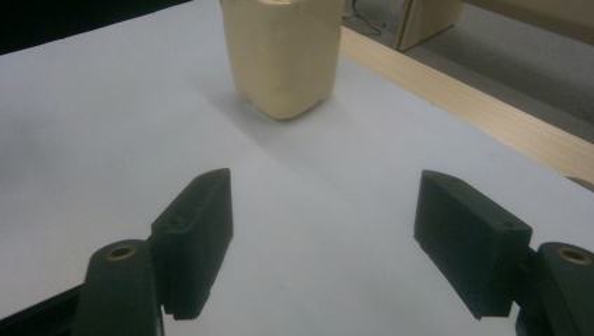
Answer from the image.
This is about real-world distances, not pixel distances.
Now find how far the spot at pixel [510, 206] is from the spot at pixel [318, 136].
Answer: Estimated: 16.4 centimeters.
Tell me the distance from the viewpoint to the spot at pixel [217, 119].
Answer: Approximately 29.6 centimeters.
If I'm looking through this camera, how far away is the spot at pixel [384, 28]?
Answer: The spot at pixel [384, 28] sits about 189.4 centimeters away.
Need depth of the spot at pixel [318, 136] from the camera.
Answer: About 28.2 centimeters from the camera.
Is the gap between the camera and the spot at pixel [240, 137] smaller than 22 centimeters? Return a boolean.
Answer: False
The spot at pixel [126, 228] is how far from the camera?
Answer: Approximately 21.8 centimeters.
